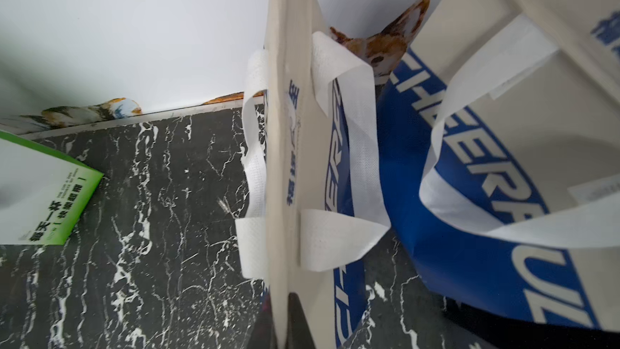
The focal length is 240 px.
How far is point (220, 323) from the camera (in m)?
0.315
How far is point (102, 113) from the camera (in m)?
0.442
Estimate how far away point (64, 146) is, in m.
0.436
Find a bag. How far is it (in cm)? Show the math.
Position in the image: (25, 189)
Edge pixels: (27, 140), (27, 244)
Span in the image = 244 − 140 = 104 px
True span ≈ 13.2 cm
Depth = focal length × true span / span in the image = 240 × 13.2 / 104 = 30.5 cm
